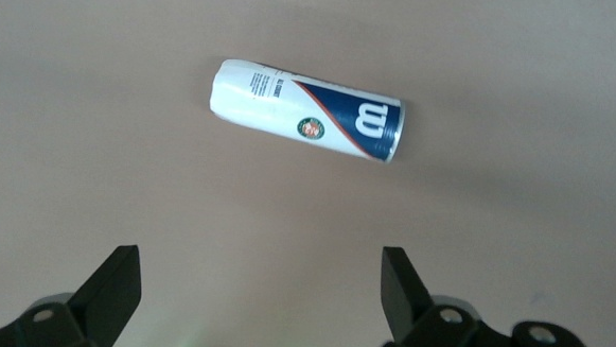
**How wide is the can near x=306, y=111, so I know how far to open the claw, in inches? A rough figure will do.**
3 inches

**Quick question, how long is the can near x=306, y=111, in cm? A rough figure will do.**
21 centimeters

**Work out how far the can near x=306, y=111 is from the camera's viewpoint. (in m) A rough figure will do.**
0.44 meters

